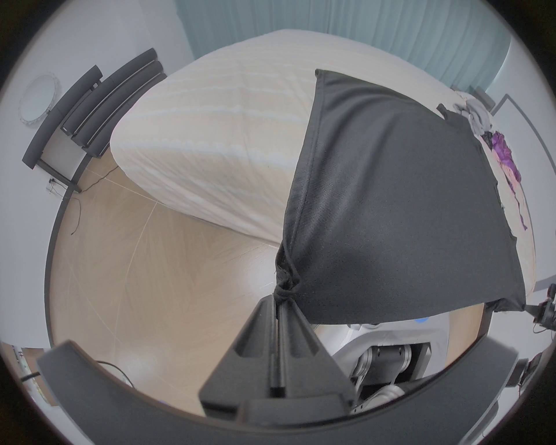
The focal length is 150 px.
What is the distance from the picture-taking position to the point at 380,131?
15.6 cm

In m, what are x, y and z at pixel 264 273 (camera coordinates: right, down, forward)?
(-0.045, 0.184, 0.530)

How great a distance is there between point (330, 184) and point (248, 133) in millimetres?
128

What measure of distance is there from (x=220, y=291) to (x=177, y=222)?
355 mm

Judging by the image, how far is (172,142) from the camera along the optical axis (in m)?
0.200

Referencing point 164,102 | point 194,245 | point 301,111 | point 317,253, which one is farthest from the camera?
point 194,245

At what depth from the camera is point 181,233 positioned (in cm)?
58.0

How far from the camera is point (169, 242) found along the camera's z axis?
22.44 inches

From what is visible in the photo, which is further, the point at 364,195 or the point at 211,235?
the point at 211,235

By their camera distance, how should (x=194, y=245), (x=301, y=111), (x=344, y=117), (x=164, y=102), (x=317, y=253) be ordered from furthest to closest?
(x=194, y=245)
(x=164, y=102)
(x=301, y=111)
(x=344, y=117)
(x=317, y=253)

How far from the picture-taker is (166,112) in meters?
0.213

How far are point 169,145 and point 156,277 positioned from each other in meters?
0.601

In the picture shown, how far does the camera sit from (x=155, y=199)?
25.46 inches

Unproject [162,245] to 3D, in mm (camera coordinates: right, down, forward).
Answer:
(-512, 100, 567)

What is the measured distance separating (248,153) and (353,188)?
0.134 m

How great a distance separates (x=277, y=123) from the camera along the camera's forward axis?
186 mm

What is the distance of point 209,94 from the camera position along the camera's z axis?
21.9 cm

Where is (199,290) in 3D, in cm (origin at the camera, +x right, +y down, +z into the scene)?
(-29.9, 26.0, 51.2)

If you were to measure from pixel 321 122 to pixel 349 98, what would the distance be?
84 mm

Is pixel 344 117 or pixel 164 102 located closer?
pixel 344 117

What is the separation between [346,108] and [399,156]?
9.9cm

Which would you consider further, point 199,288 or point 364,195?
point 199,288

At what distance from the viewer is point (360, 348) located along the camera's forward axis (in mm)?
237
